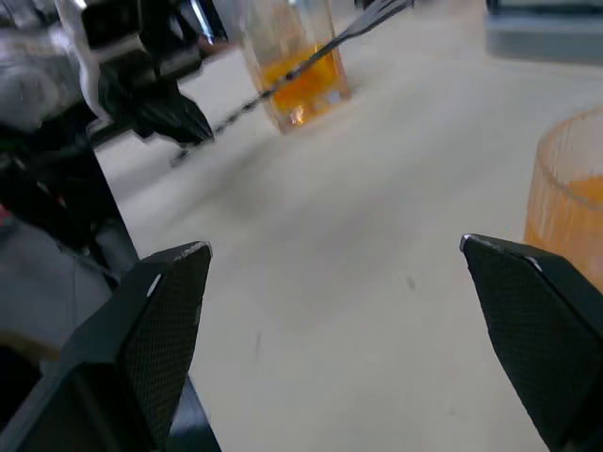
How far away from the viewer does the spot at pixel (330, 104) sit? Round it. around 40 centimeters
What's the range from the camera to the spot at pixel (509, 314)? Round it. around 8 centimeters
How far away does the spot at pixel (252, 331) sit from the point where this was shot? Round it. around 24 centimeters
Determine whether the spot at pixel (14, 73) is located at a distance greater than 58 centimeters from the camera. nope
